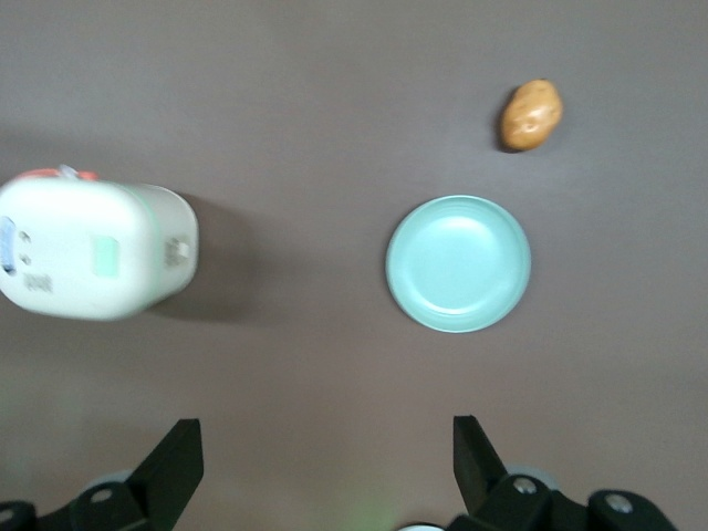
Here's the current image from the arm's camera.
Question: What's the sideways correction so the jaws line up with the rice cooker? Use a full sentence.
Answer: The side-to-side move that centers the gripper on the rice cooker is 27.6 centimeters to the left.

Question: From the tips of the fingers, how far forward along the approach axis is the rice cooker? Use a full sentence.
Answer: To be level with the rice cooker, the gripper must still advance 30.7 centimeters.

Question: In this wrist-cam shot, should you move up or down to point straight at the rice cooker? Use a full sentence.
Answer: For the jaws to point directly at the rice cooker, the camera frame direction is up.

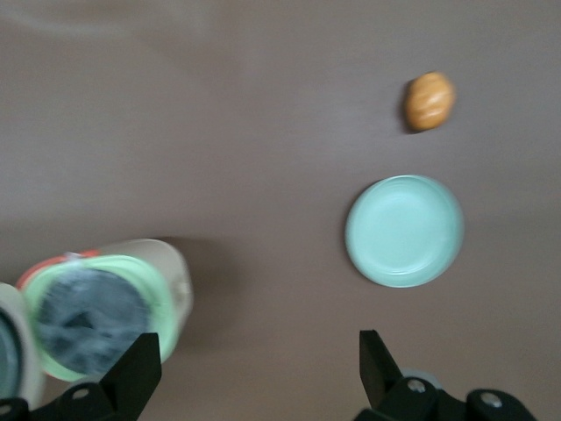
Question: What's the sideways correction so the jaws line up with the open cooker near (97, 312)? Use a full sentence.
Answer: The side-to-side move that centers the gripper on the open cooker near (97, 312) is 20.2 centimeters to the left.

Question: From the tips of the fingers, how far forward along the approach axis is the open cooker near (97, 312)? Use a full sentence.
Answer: To be level with the open cooker near (97, 312), the gripper must still advance 21.2 centimeters.

